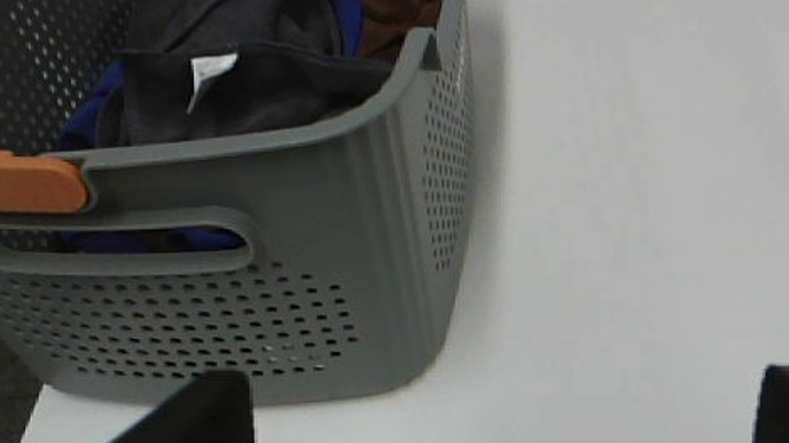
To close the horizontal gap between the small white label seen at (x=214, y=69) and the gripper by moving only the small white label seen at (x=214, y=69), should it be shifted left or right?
right
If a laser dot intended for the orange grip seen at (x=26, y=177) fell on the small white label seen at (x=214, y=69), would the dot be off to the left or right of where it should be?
right
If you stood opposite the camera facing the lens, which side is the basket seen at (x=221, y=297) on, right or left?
right
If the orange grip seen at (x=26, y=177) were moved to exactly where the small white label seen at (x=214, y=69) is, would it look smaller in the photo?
yes
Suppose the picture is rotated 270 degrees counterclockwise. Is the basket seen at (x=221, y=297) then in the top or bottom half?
top
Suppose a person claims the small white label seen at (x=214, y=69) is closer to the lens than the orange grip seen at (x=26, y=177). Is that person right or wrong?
wrong
